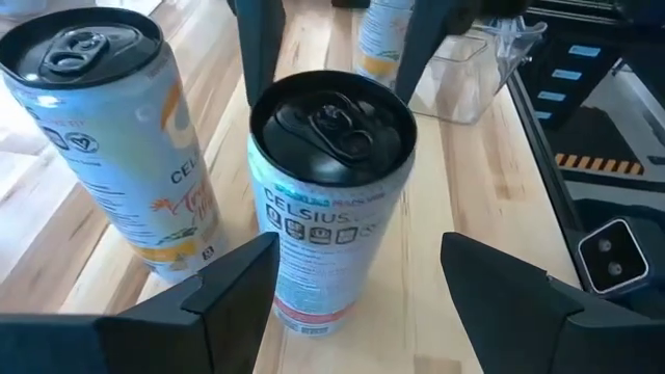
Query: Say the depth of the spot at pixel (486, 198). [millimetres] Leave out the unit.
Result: 300
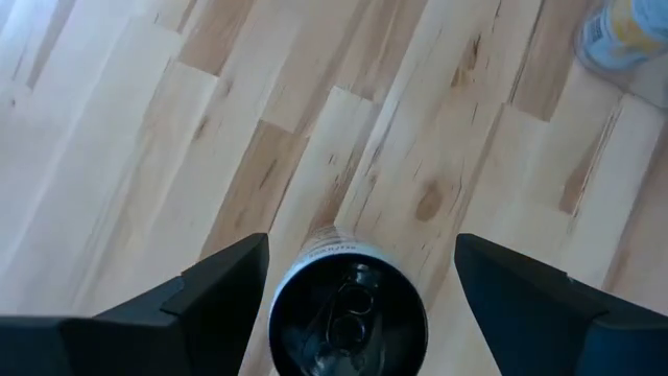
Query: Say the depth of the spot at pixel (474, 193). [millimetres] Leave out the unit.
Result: 273
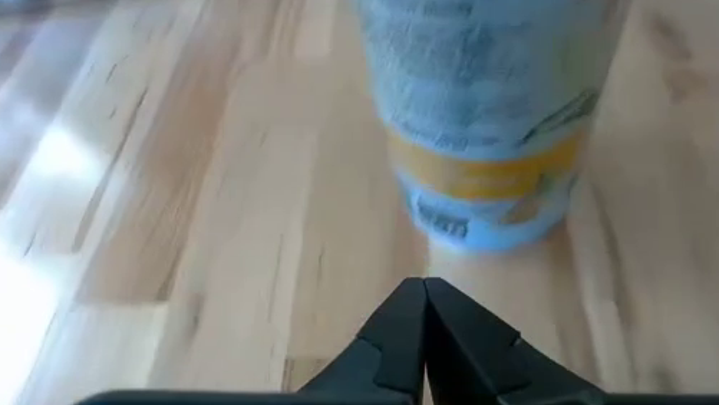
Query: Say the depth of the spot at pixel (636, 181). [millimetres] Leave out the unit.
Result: 145
